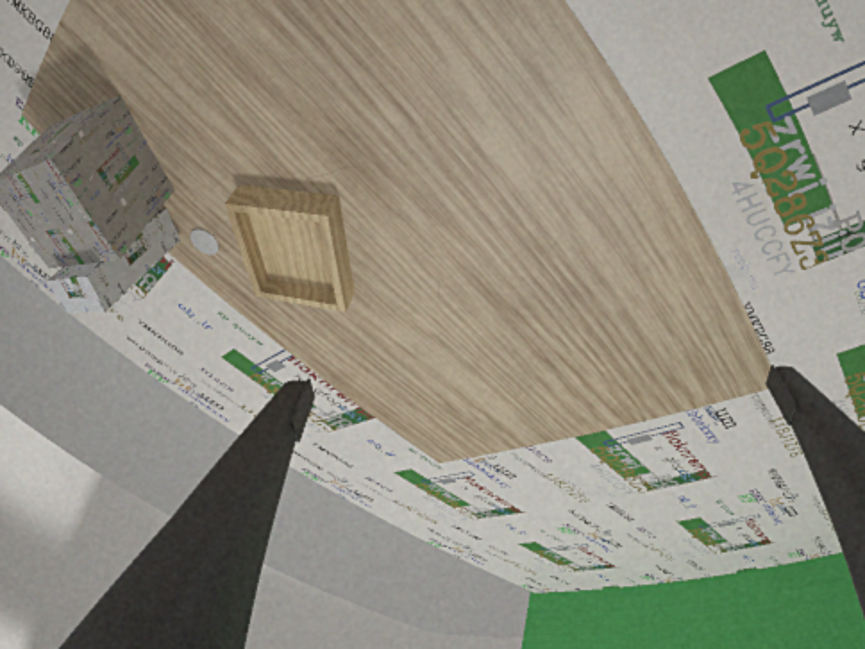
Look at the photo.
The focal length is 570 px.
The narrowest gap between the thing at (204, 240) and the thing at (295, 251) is 3 cm.
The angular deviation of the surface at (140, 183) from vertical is 0°.
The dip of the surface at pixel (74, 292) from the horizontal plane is 11°.
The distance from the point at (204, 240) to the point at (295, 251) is 8 cm.
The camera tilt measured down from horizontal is 38°.
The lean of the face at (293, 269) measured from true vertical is 90°.
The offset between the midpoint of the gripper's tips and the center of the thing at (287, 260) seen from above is 22 cm.
